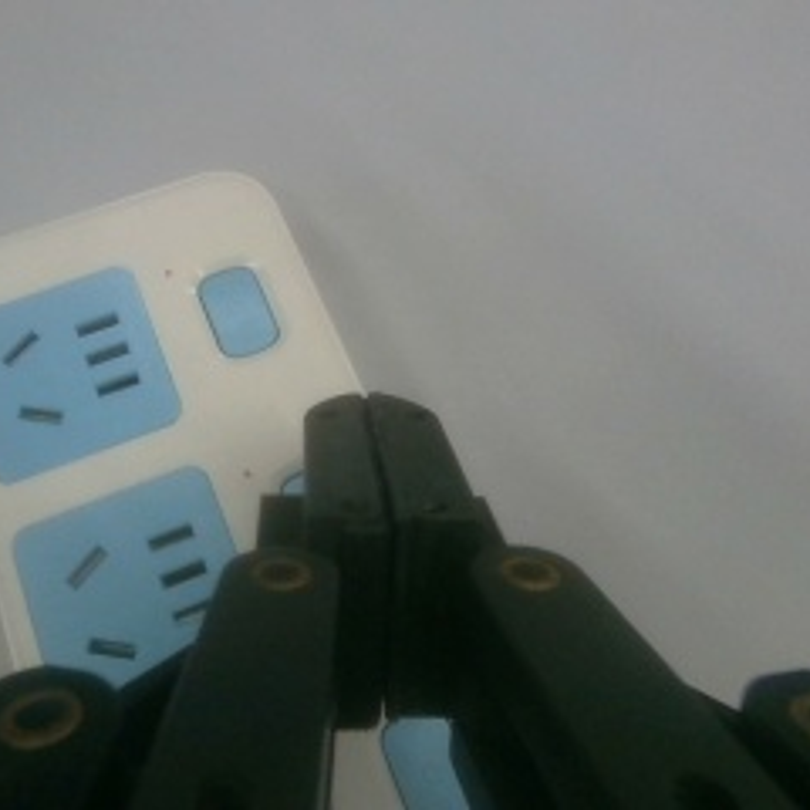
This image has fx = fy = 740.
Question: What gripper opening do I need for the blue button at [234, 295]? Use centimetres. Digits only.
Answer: 1.1

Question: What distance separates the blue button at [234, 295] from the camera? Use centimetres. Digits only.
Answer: 13.9

